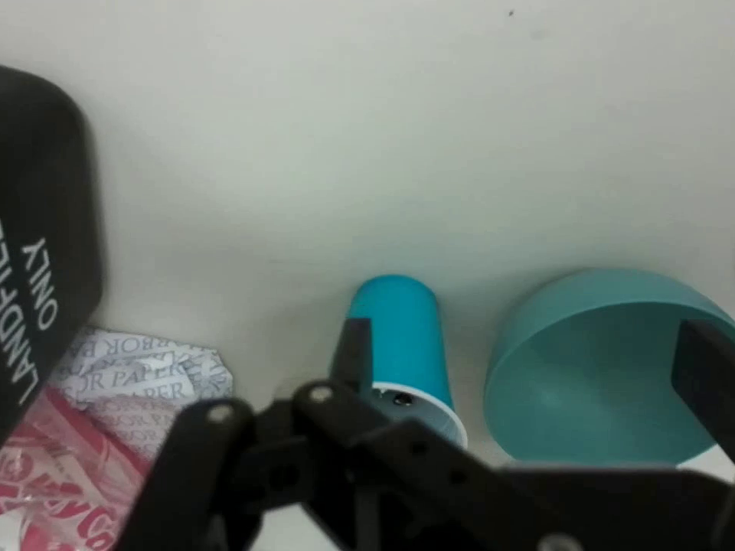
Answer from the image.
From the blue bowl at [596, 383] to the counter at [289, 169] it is 28.0 cm.
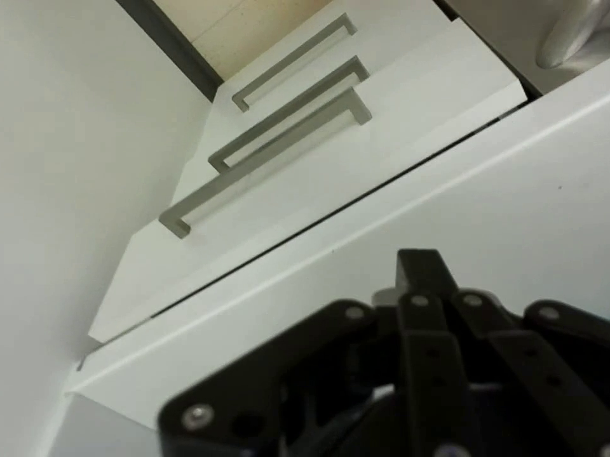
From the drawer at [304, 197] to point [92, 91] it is 50.4 cm.
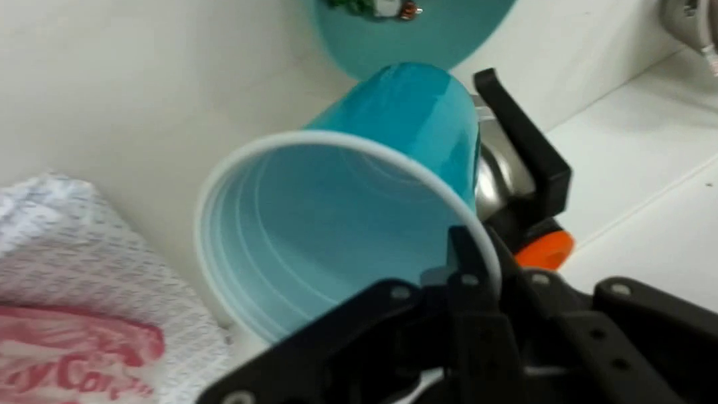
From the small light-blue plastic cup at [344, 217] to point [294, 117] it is 23.3 cm.
